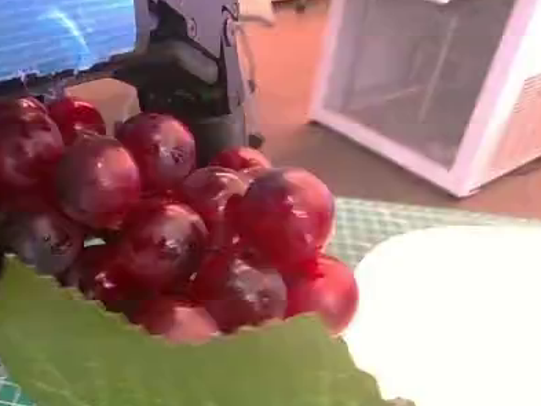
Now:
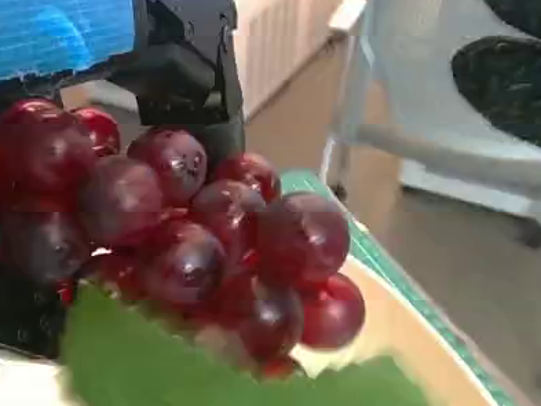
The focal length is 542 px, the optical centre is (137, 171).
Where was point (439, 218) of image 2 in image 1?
out of view
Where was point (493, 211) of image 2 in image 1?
out of view
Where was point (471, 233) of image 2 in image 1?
out of view
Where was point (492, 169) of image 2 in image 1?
out of view
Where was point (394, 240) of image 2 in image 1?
out of view
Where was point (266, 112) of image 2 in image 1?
[509, 184]
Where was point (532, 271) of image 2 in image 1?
out of view
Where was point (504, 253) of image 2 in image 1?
out of view
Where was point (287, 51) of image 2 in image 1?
out of view
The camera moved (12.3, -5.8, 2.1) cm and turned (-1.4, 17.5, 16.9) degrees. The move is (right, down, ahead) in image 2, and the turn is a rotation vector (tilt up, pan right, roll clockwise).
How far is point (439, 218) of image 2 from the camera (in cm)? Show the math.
In image 1: out of view, so can't triangulate
Depth ≈ 160.3 cm
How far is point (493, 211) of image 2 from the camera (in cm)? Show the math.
In image 1: out of view, so can't triangulate
Depth ≈ 161.7 cm
